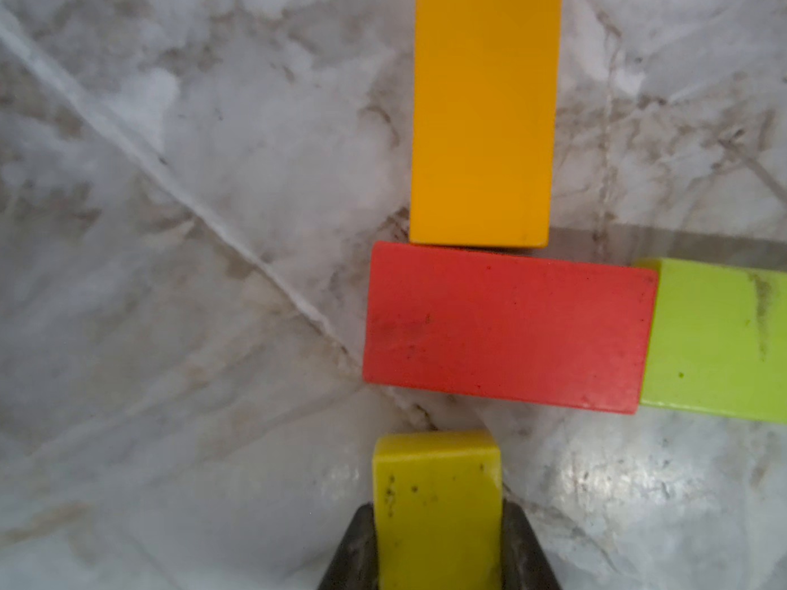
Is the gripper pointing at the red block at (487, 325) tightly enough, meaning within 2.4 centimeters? Nope.
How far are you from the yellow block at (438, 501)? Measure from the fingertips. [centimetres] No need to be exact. About 2 centimeters.
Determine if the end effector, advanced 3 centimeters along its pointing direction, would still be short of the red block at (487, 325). Nope.
